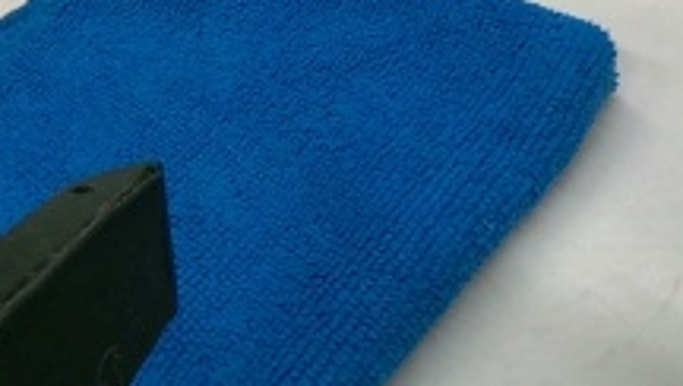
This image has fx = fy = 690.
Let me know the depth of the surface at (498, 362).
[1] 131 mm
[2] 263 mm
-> [1]
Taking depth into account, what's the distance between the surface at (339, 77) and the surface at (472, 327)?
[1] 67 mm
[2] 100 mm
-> [1]
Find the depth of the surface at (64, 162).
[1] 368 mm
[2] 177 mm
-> [2]
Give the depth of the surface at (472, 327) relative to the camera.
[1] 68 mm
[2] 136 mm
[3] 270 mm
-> [2]
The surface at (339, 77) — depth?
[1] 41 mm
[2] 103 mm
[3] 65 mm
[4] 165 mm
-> [4]
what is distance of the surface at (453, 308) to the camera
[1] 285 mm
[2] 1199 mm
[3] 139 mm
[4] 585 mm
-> [3]
